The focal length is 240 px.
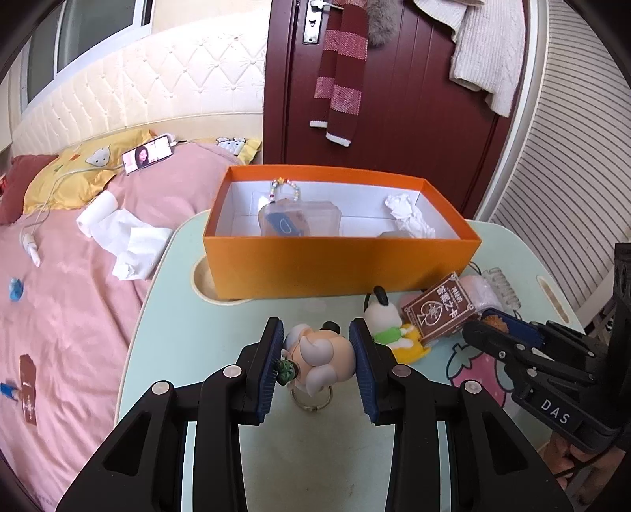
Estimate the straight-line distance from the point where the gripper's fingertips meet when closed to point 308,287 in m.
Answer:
0.07

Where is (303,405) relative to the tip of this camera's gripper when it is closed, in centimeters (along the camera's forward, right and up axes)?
(1.1, -0.6, -5.9)

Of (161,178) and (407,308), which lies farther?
(161,178)

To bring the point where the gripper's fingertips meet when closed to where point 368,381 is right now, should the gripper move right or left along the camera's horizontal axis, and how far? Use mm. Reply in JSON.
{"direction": "right", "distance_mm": 19}

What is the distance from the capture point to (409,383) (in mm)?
68

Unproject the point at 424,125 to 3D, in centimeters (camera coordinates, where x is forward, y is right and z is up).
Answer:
(60.3, 34.1, 43.0)

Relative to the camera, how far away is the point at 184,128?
620mm

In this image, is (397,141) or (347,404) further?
(397,141)

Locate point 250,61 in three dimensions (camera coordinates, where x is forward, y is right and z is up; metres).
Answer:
(0.485, -0.176, 0.567)

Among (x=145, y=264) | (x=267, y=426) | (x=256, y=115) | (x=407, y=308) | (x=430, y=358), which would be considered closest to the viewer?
(x=267, y=426)

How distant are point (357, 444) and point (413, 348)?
0.248 feet

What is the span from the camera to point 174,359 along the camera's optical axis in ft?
0.49

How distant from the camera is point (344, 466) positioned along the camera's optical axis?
0.11 metres

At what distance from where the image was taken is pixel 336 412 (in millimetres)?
139

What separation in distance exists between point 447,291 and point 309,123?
0.65 meters

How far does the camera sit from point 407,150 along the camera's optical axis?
67.1cm

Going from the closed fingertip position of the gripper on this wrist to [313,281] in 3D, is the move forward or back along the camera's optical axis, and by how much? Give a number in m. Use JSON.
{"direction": "forward", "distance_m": 0.060}

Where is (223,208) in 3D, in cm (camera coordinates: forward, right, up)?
(21.0, -8.3, 5.1)

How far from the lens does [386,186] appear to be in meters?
0.27

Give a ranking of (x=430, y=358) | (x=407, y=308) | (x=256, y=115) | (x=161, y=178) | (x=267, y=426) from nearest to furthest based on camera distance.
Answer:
1. (x=267, y=426)
2. (x=430, y=358)
3. (x=407, y=308)
4. (x=161, y=178)
5. (x=256, y=115)

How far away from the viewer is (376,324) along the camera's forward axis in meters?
0.16

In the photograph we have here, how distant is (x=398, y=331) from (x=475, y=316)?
0.07 metres

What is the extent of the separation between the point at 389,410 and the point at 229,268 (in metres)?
0.14

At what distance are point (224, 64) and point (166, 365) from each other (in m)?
0.75

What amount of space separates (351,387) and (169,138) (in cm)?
77.7

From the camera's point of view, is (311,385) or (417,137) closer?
(311,385)

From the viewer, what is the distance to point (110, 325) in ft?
0.73
